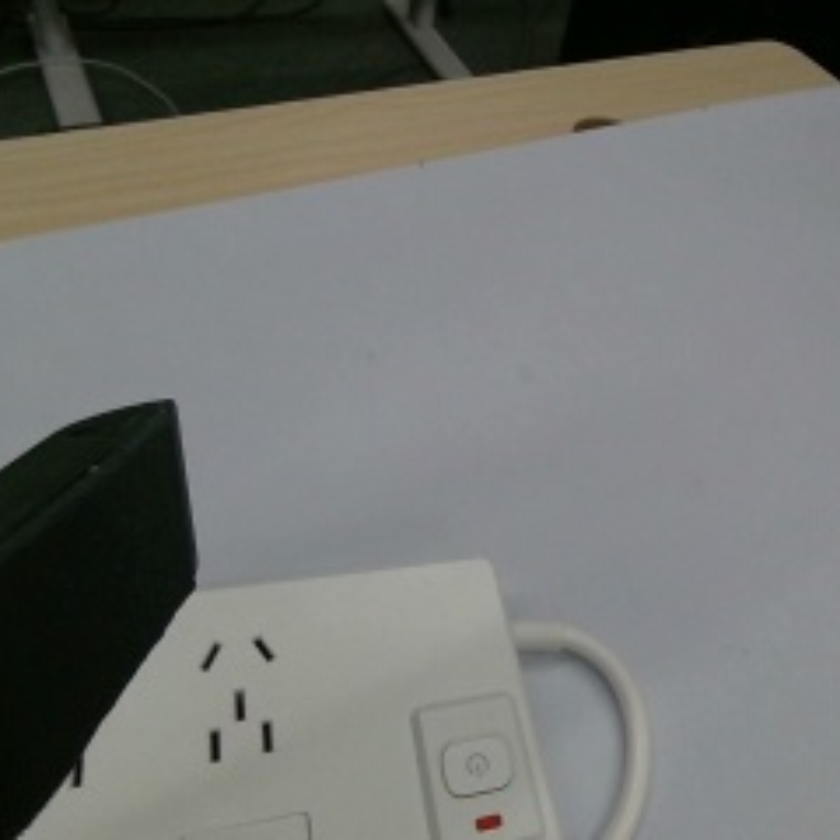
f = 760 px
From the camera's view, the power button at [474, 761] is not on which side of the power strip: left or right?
left
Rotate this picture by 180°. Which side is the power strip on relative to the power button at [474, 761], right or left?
right
